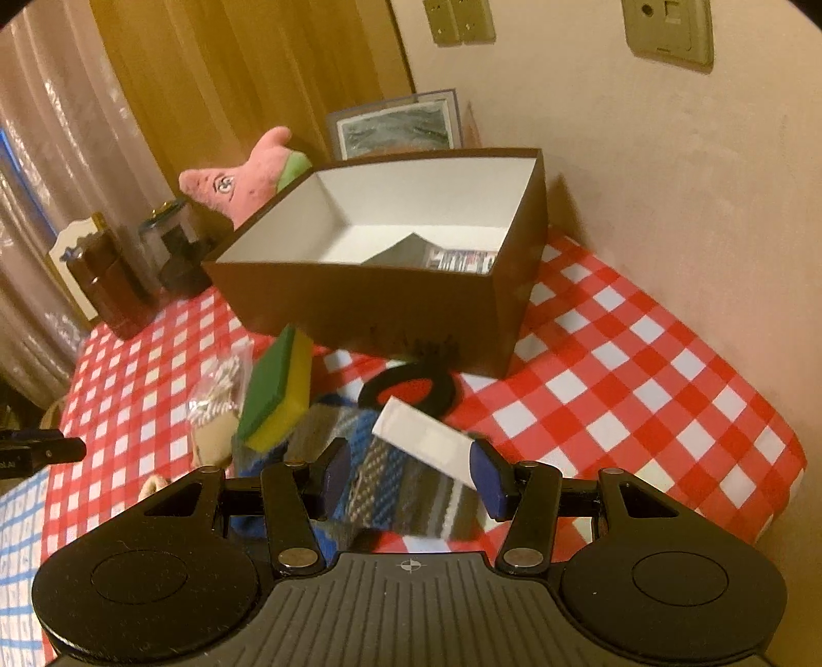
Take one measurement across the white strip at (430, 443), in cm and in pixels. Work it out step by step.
Real size ≈ 2.9 cm
Edge pixels: (422, 461), (442, 423)
Size in pixels = √((442 − 422)² + (461 − 423)²) = 43 px
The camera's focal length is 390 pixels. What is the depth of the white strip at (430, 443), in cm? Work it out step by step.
Distance = focal length × real size ÷ size in pixels = 390 × 2.9 ÷ 43 = 26.3 cm
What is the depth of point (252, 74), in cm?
49.3
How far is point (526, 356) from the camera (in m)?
0.340
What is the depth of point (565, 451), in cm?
27.0
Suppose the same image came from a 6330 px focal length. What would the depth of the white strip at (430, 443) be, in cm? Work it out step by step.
Distance = focal length × real size ÷ size in pixels = 6330 × 2.9 ÷ 43 = 426.9 cm
